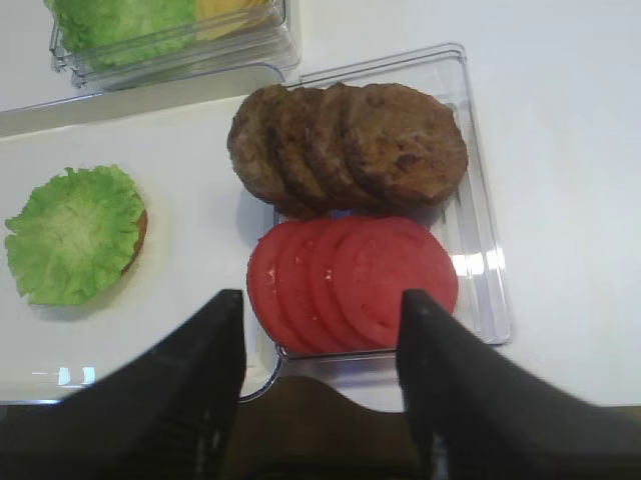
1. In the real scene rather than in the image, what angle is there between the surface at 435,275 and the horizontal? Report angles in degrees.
32°
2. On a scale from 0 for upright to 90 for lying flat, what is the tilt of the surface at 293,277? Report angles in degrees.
47°
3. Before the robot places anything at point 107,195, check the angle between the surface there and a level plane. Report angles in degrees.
1°
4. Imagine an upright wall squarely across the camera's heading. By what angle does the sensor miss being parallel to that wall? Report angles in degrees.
67°
